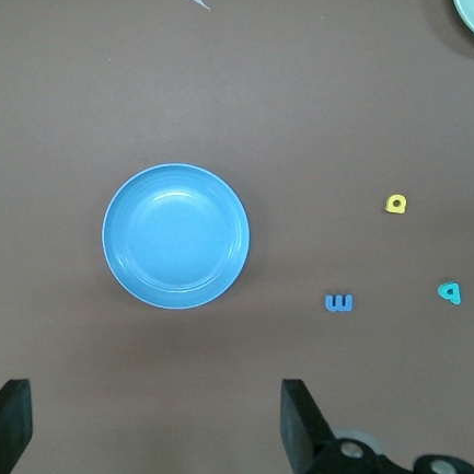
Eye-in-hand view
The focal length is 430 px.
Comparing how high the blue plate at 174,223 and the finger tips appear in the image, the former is higher.
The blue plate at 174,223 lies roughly 42.8 centimeters from the fingertips.
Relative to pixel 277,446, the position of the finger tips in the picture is higher.
